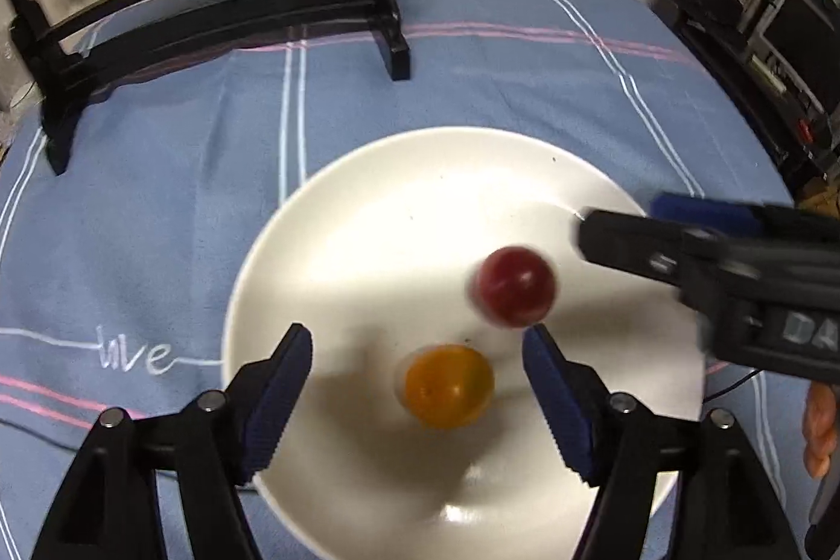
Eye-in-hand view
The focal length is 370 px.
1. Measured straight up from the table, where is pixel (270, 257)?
about 3 cm
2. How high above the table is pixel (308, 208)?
about 3 cm
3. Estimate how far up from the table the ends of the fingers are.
about 6 cm
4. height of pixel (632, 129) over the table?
about 2 cm
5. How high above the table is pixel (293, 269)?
about 2 cm
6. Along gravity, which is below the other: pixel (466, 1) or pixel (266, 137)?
pixel (266, 137)
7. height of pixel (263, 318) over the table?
about 2 cm
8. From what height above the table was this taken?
about 19 cm
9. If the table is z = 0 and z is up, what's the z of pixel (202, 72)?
about 0 cm
